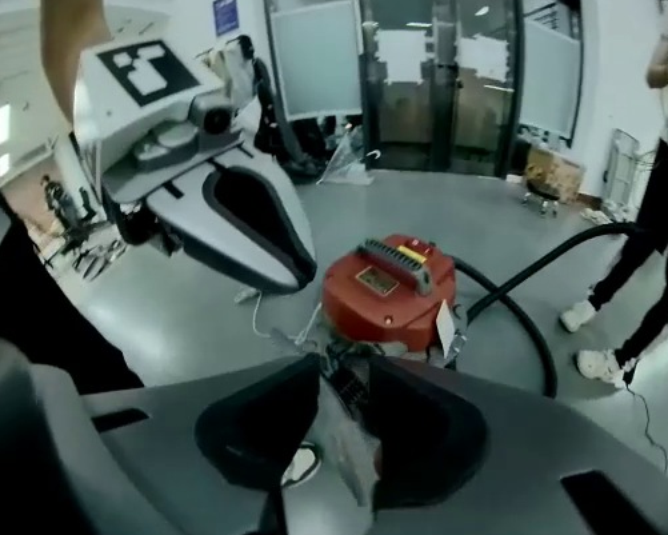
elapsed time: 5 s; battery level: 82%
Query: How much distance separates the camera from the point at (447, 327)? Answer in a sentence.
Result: Its depth is about 29.6 cm.
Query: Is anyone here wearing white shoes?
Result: Yes, white shoes are visible.
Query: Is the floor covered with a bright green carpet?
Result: No, the floor is smooth and grey.
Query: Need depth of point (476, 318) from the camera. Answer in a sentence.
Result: Point (476, 318) sits about 71.6 cm away.
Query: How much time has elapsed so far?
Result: So far, 5 seconds have elapsed.
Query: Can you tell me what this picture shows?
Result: A gripper's camera looks across a room with a grey floor, where a red machine with a black hose sits near another gripper and people stand at the sides.
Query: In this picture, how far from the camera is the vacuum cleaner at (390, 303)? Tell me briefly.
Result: Roughly 28.0 cm from the viewpoint.
